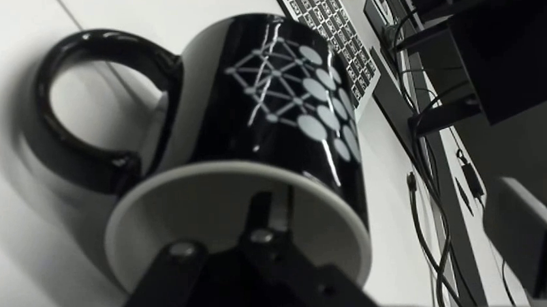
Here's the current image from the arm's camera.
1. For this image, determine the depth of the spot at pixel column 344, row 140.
Roughly 15.4 cm.
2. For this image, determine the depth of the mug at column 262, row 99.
Roughly 14.3 cm.
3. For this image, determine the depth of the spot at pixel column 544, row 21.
Roughly 65.9 cm.
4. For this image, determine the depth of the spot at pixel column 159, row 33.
Roughly 26.6 cm.
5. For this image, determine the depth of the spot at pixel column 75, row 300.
Roughly 15.3 cm.
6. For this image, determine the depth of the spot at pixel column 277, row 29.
Roughly 17.6 cm.
